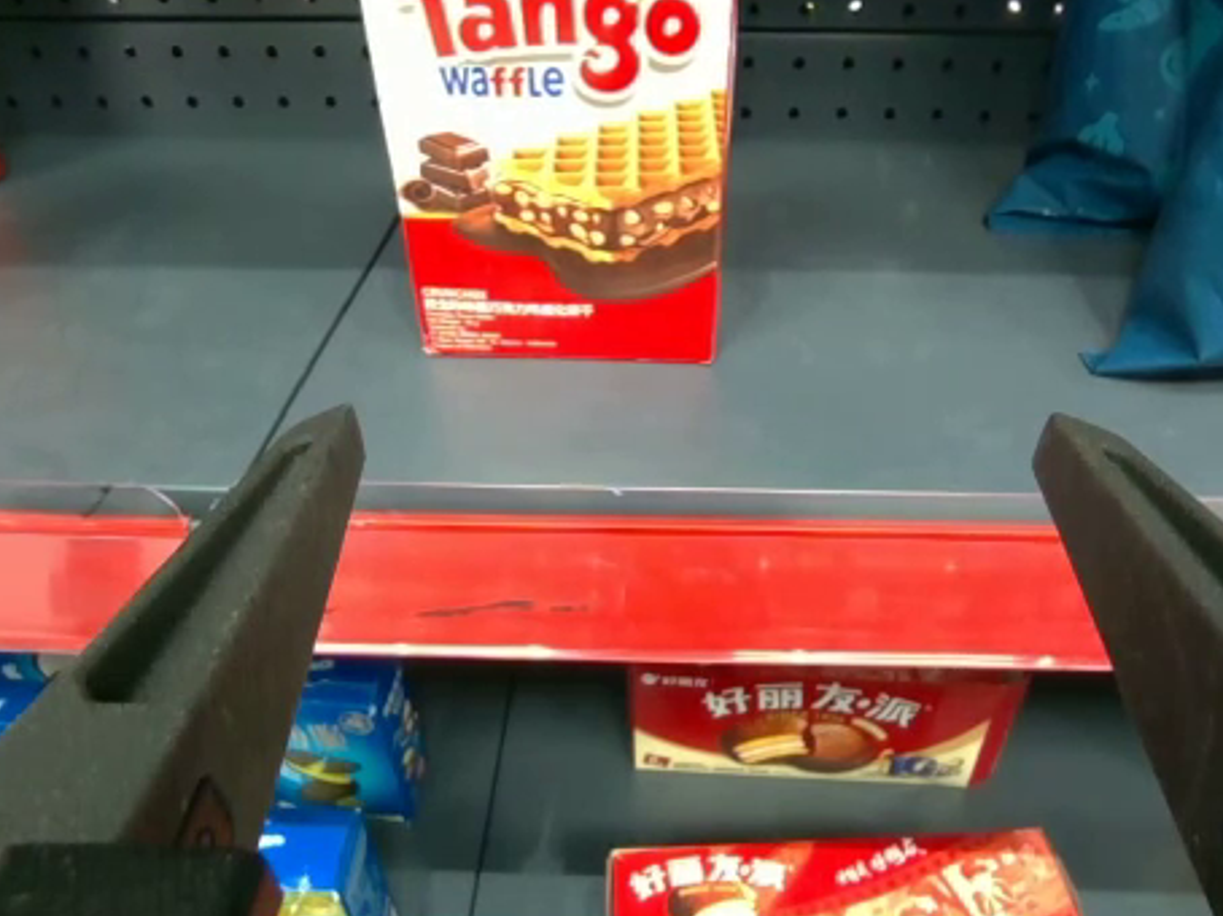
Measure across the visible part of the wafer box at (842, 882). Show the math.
True span ≈ 25.8 cm
Endpoints: (610, 882), (1068, 882)
Span in pixels = 1068 − 610 = 458 px
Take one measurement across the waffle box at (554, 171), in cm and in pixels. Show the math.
True span ≈ 10.6 cm
Endpoints: (394, 171), (723, 171)
Span in pixels = 723 − 394 = 329 px
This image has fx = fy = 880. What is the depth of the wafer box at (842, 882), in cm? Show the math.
Distance from the camera = focal length × true span ÷ span in pixels = 880 × 25.8 ÷ 458 = 49.6 cm
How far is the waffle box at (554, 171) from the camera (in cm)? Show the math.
Distance from the camera = focal length × true span ÷ span in pixels = 880 × 10.6 ÷ 329 = 28.4 cm
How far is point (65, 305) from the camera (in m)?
0.346
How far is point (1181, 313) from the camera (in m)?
0.286
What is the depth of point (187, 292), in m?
0.354
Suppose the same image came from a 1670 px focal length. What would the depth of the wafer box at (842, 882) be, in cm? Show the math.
Distance from the camera = focal length × true span ÷ span in pixels = 1670 × 25.8 ÷ 458 = 94.1 cm
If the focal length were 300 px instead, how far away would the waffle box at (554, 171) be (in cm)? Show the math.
Distance from the camera = focal length × true span ÷ span in pixels = 300 × 10.6 ÷ 329 = 9.7 cm
